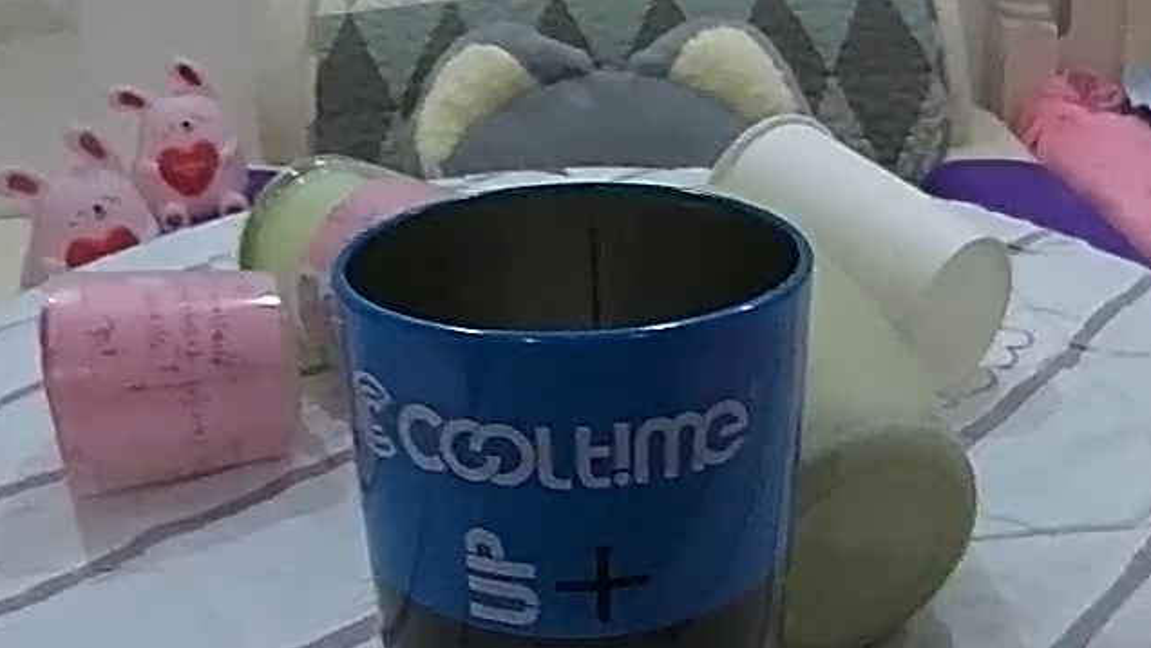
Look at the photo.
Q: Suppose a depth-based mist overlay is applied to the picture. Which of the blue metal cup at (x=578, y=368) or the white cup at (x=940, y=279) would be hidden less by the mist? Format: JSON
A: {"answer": "the blue metal cup"}
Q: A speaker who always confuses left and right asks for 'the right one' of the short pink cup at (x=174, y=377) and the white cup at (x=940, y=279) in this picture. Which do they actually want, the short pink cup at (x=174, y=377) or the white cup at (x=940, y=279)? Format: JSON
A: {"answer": "the short pink cup"}
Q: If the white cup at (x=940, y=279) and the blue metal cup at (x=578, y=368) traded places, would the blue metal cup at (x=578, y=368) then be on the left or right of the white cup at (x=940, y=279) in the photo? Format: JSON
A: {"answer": "right"}
